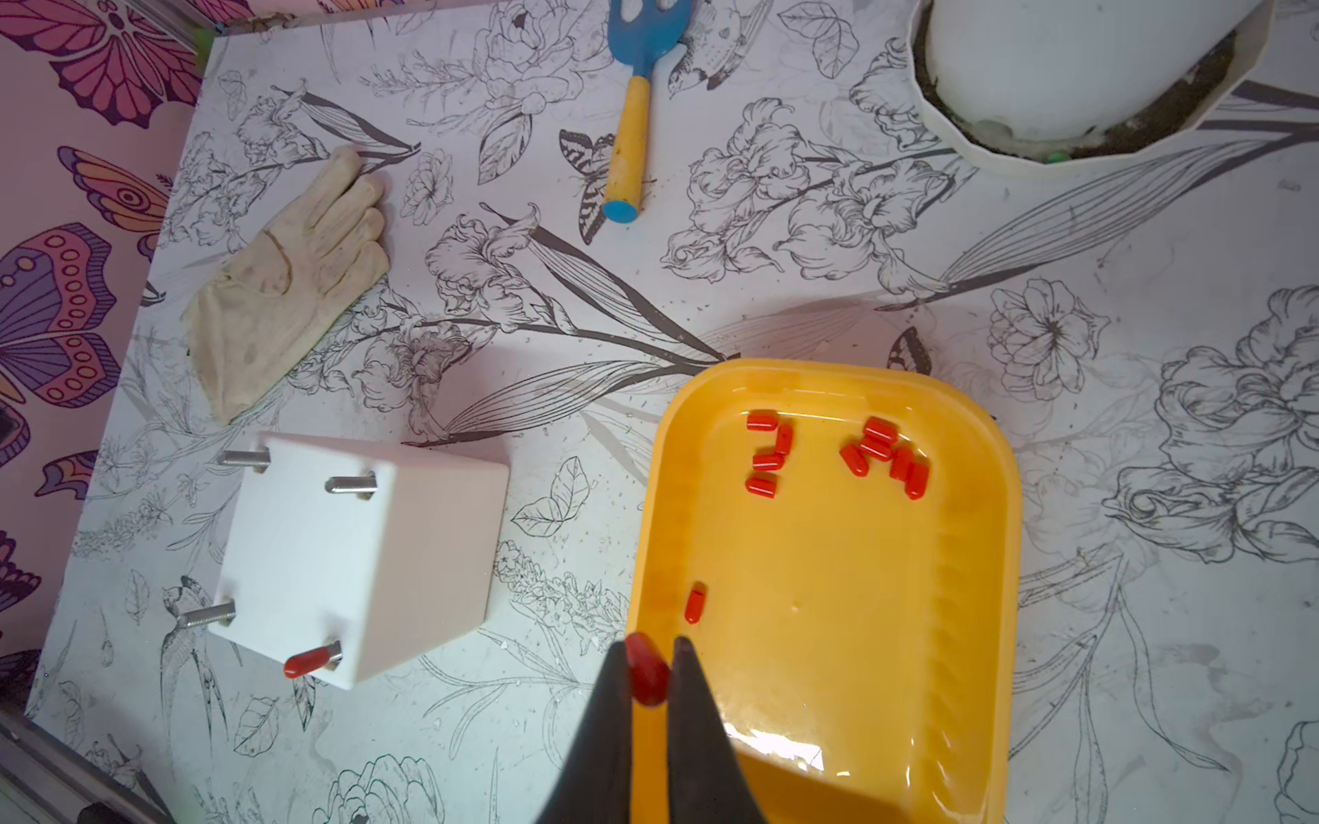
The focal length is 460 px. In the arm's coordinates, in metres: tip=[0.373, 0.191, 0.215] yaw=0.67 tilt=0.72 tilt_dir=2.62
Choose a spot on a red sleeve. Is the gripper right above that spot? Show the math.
Red sleeve: pixel (645, 680)
Going straight down, the gripper lands at: (749, 559)
Offset right in the picture ≈ 0.001 m
Offset up in the picture ≈ 0.001 m
Picture right, in the arm's axes = (cos(yaw), sin(yaw)) = (cos(0.67), sin(0.67)) = (0.784, 0.621)
Picture up, in the arm's axes = (-sin(yaw), cos(yaw)) = (-0.621, 0.784)
Move = offset right · picture right + offset up · picture up = 0.001 · (0.784, 0.621) + 0.001 · (-0.621, 0.784) = (0.000, 0.001) m
Target = tip + move = (0.373, 0.191) + (0.000, 0.001) = (0.373, 0.192) m
Distance to move = √(0.000² + 0.001²) = 0.001 m
Lined up (within 0.02 m)? 0.001 < 0.02, so yes
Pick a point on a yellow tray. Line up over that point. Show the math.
Yellow tray: pixel (857, 643)
Going straight down, the gripper lands at: (749, 559)
Offset right in the picture ≈ 0.058 m
Offset up in the picture ≈ -0.040 m
Picture right, in the arm's axes = (cos(yaw), sin(yaw)) = (cos(0.67), sin(0.67)) = (0.784, 0.621)
Picture up, in the arm's axes = (-sin(yaw), cos(yaw)) = (-0.621, 0.784)
Move = offset right · picture right + offset up · picture up = 0.058 · (0.784, 0.621) + (-0.040) · (-0.621, 0.784) = (0.070, 0.005) m
Target = tip + move = (0.373, 0.191) + (0.070, 0.005) = (0.443, 0.196) m
Distance to move = √(0.070² + 0.005²) = 0.070 m
Lined up before the move (within 0.02 m)? 0.070 ≥ 0.02, so no
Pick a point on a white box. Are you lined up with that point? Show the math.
White box: pixel (370, 556)
Going straight down, the gripper lands at: (749, 559)
Offset right in the picture ≈ -0.179 m
Offset up in the picture ≈ 0.005 m
Picture right, in the arm's axes = (cos(yaw), sin(yaw)) = (cos(0.67), sin(0.67)) = (0.784, 0.621)
Picture up, in the arm's axes = (-sin(yaw), cos(yaw)) = (-0.621, 0.784)
Move = offset right · picture right + offset up · picture up = -0.179 · (0.784, 0.621) + 0.005 · (-0.621, 0.784) = (-0.143, -0.107) m
Target = tip + move = (0.373, 0.191) + (-0.143, -0.107) = (0.230, 0.084) m
Distance to move = √((-0.143)² + (-0.107)²) = 0.179 m
Lined up (within 0.02 m)? 0.179 ≥ 0.02, so no
